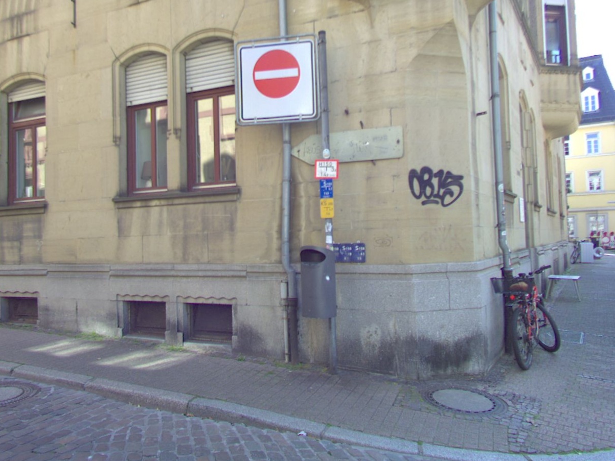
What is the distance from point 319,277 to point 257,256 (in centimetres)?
107

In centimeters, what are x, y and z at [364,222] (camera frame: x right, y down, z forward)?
(59, -9, 551)

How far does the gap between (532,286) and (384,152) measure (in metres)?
2.25

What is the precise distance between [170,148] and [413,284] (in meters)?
4.44

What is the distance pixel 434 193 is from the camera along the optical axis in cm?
549

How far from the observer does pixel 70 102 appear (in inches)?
272

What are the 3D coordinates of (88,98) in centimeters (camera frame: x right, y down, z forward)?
(-305, -179, 677)

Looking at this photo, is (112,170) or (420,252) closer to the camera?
(420,252)

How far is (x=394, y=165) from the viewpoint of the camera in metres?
5.40

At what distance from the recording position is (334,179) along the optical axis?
539 centimetres

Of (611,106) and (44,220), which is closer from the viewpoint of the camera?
(44,220)

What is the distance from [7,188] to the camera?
7609 mm

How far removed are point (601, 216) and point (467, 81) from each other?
4169cm

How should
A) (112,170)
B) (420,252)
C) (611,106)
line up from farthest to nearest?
(611,106) > (112,170) > (420,252)

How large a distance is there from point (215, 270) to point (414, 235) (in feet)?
7.60

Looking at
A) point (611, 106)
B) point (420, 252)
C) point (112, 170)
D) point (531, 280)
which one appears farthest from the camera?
point (611, 106)

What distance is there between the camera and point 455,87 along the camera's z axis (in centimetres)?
558

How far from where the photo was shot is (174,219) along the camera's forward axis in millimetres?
6298

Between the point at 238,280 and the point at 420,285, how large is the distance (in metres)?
2.06

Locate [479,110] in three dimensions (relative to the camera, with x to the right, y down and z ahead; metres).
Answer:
(1.88, -1.30, 5.90)

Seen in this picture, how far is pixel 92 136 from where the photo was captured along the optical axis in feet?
22.2

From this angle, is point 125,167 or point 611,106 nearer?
point 125,167

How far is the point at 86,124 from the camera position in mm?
6768
